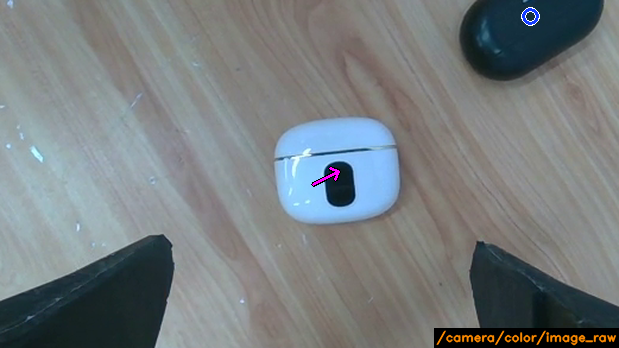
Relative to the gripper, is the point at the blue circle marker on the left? No
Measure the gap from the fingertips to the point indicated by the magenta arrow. Roughly 2.7 in
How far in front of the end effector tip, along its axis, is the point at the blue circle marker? Roughly 4.5 in
